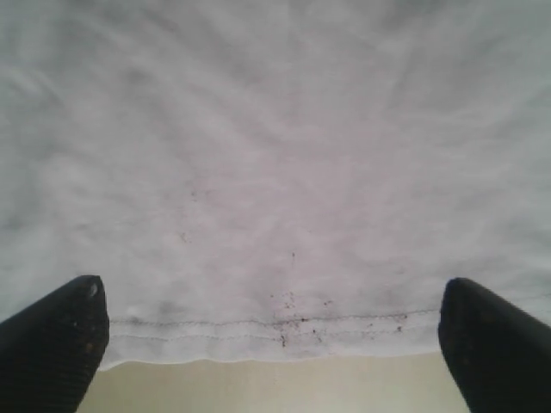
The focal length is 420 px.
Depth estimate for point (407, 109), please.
roughly 15.5 cm
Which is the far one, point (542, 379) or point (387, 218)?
point (387, 218)
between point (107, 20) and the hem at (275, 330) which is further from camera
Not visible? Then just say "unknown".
the hem at (275, 330)
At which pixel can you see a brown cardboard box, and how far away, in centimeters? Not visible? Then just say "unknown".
unknown
